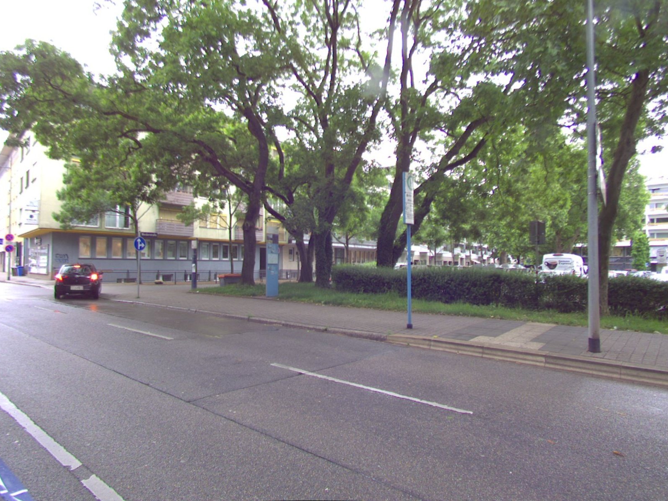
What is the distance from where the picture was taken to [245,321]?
38.0ft

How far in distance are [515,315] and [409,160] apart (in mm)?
10954

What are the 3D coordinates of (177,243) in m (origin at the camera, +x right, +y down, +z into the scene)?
(-15.16, -0.68, 39.73)

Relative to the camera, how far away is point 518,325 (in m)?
9.65

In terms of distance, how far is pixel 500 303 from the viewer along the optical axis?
13.7 meters

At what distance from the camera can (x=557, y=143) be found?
34.2 feet

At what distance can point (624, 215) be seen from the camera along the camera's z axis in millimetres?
50832

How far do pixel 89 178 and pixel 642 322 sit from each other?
23.3m

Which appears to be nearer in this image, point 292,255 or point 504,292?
point 504,292

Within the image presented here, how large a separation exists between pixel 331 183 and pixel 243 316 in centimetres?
966

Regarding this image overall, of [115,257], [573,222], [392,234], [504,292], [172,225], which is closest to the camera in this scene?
[504,292]

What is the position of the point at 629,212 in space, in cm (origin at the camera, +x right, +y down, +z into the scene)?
(3513, -444, 5124)

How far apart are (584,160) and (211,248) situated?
109 feet

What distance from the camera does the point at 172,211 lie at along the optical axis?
3858 centimetres

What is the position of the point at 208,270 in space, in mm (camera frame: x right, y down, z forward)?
(-13006, 1973, 42552)

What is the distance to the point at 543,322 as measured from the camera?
33.1 feet

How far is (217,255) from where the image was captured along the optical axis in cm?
4850

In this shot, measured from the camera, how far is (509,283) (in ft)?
44.4

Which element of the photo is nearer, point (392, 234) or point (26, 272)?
point (392, 234)

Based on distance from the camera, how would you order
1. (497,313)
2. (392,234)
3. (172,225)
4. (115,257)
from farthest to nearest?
(172,225) > (115,257) > (392,234) > (497,313)

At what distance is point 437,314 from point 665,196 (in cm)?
9414

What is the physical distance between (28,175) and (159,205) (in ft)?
46.1

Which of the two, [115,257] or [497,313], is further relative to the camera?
[115,257]
